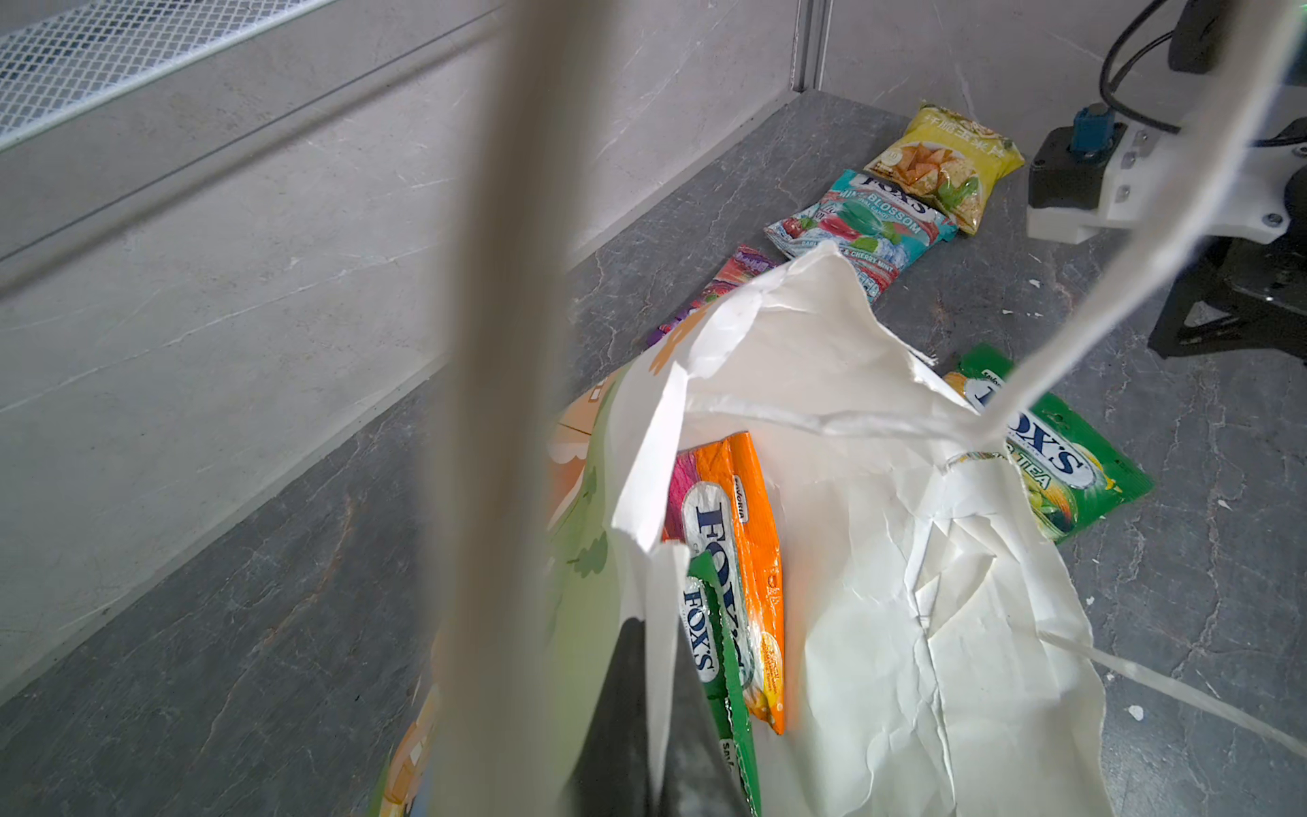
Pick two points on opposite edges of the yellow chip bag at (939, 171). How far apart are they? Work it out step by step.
True span ≈ 10.3 cm
Endpoints: (922, 200), (971, 120)
Span in pixels = √((971 − 922)² + (200 − 120)²) = 94 px
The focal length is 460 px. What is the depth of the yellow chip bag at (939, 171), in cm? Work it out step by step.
Depth = focal length × true span ÷ span in pixels = 460 × 10.3 ÷ 94 = 50.4 cm
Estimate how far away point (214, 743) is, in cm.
32.1
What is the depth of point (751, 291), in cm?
13.0
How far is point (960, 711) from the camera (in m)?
0.217
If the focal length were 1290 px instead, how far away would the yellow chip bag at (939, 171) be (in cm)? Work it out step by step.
Depth = focal length × true span ÷ span in pixels = 1290 × 10.3 ÷ 94 = 141.4 cm
